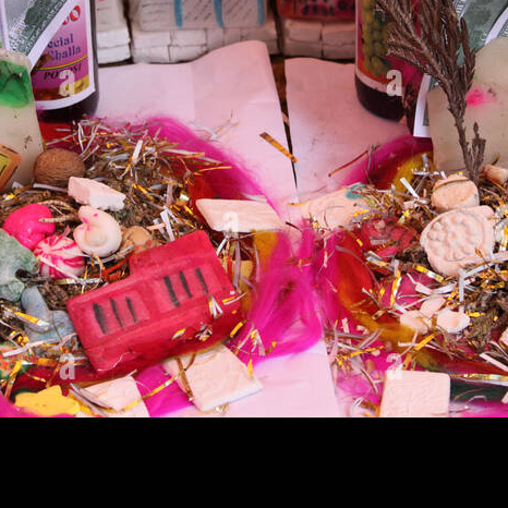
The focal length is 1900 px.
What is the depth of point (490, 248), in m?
1.247
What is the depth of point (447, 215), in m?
1.266
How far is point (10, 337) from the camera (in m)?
1.214
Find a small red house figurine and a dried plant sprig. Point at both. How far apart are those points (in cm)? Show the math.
Small red house figurine: pixel (157, 306), depth ≈ 122.3 cm
Dried plant sprig: pixel (410, 20), depth ≈ 129.0 cm
Offset across the image ≈ 24.9 cm
Depth offset = 129.0 - 122.3 = 6.7 cm
Total distance = √(offset across the image² + depth offset²) = √(24.9² + 6.7²) = 25.8 cm
